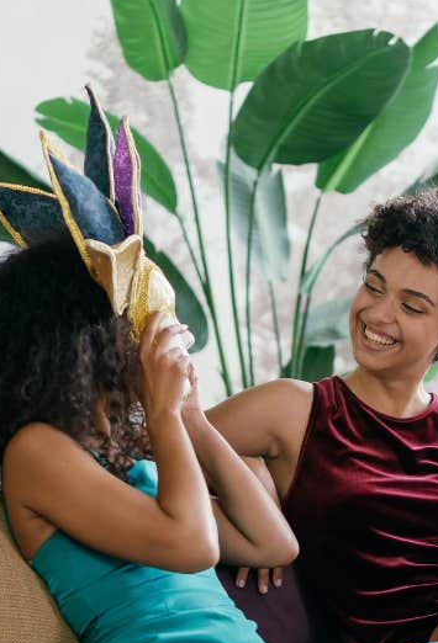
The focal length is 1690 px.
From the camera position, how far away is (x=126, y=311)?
7.22ft

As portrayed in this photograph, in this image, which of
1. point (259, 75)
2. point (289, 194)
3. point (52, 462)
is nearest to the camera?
point (52, 462)

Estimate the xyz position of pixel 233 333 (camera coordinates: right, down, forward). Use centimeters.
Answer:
(4, 3, 480)

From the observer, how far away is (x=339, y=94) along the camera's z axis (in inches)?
153

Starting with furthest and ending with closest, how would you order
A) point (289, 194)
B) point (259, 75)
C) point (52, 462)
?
1. point (289, 194)
2. point (259, 75)
3. point (52, 462)

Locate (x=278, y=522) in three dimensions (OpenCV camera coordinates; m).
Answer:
(0.08, 0.28, 2.32)

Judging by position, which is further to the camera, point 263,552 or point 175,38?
point 175,38

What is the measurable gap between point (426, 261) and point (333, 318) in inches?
72.7

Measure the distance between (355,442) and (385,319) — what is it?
19 centimetres

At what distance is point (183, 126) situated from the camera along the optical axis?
4.72 meters

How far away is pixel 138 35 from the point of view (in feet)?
12.9

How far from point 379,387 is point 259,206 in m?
1.76

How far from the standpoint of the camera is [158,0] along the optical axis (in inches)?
153

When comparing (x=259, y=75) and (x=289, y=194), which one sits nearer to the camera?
(x=259, y=75)

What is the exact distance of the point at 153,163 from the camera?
4.00 m

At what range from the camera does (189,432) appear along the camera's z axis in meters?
2.28

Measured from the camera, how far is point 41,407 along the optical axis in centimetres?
212

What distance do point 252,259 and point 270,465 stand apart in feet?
7.00

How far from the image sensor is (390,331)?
2504 mm

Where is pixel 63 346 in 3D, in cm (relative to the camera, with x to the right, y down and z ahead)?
(-20, 3, 216)

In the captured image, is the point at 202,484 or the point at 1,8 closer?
the point at 202,484

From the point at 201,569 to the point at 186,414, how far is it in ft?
0.87

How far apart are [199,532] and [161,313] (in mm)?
322
